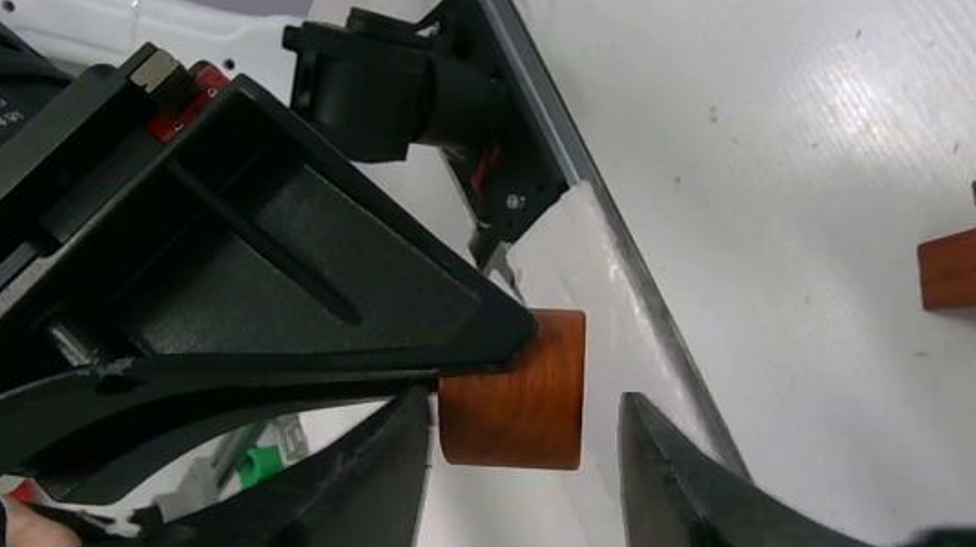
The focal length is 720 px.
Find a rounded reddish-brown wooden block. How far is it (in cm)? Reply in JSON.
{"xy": [517, 418], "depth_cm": 14.6}
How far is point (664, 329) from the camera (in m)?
0.42
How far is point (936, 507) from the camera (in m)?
0.31
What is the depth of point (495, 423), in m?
0.15
